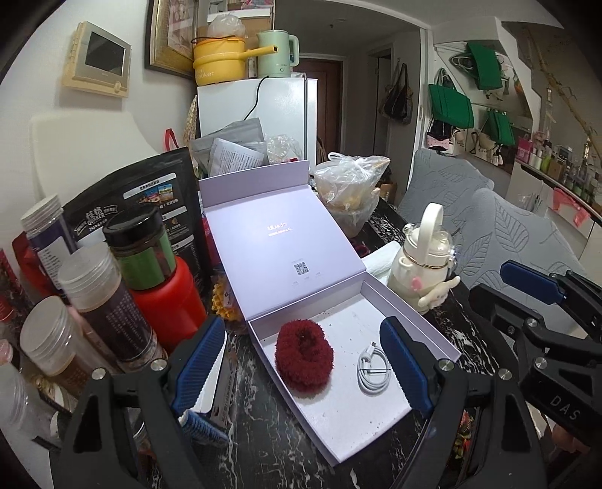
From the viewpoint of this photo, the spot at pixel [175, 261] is 24.2 centimetres away.
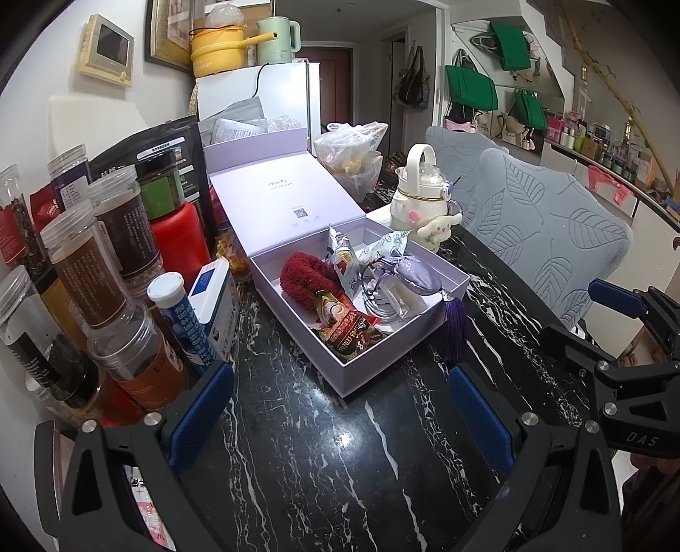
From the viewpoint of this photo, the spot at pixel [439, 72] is 135.2 centimetres away.
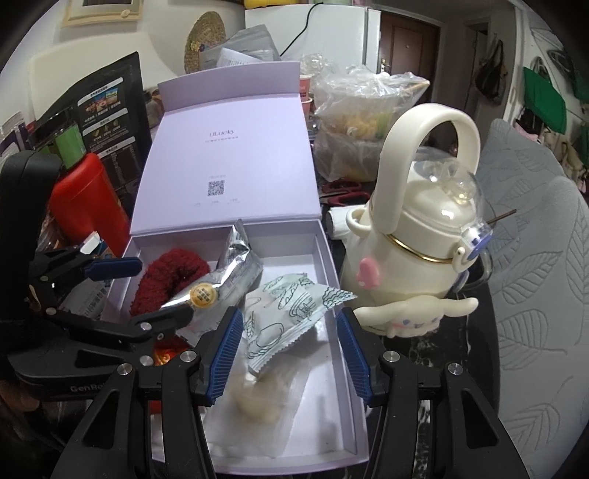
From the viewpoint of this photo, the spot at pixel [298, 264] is 25.9 centimetres away.
